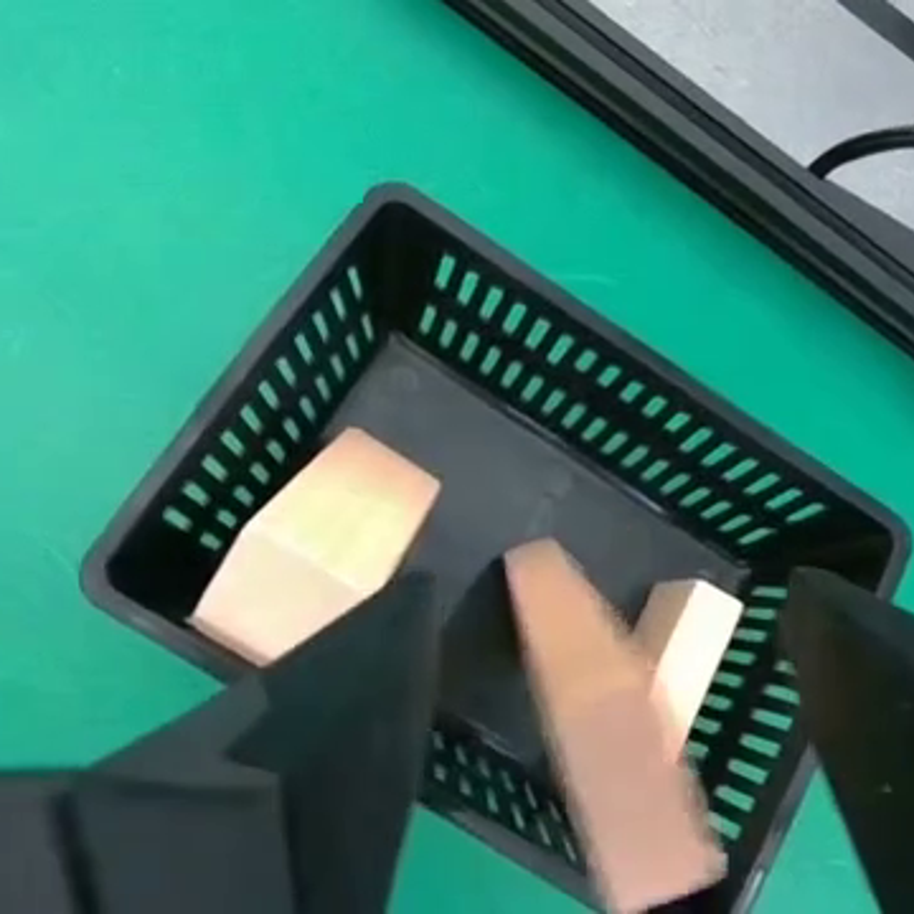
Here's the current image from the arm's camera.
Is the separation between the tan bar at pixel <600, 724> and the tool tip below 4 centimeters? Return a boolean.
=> false
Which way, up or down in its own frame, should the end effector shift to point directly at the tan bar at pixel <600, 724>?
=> down
